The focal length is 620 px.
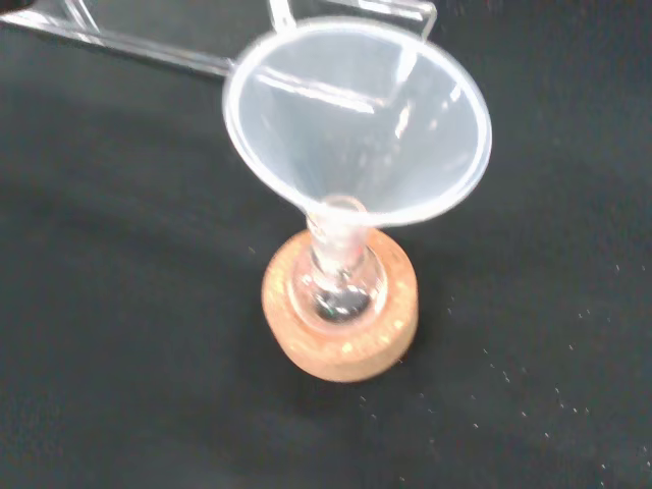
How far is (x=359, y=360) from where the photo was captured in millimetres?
294

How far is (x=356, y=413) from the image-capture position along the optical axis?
1.011 ft

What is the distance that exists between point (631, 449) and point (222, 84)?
0.326 meters

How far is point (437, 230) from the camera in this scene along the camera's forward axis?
353mm

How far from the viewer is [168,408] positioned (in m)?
0.321

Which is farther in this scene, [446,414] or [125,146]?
[125,146]

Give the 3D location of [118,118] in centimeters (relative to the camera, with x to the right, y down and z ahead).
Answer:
(-14.2, -8.6, 42.4)

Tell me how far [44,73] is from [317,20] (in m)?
0.201

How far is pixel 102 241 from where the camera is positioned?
377 mm

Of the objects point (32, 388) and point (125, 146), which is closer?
point (32, 388)

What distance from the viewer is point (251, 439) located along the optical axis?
30.8 cm

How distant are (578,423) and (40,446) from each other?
0.264m

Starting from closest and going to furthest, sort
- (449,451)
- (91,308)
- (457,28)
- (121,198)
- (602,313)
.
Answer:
(449,451)
(602,313)
(91,308)
(121,198)
(457,28)

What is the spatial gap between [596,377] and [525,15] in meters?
0.254

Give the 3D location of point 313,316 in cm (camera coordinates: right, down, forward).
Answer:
(-0.8, 3.4, 30.1)

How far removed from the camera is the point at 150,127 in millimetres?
417

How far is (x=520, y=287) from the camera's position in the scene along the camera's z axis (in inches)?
13.00

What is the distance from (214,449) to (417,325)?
0.392 feet

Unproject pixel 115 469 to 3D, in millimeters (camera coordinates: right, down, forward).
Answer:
(-104, 110, 308)

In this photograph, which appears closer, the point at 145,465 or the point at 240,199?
the point at 145,465

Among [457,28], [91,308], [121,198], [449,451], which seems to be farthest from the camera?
[457,28]

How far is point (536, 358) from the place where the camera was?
1.020ft

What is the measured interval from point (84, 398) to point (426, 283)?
0.191 meters
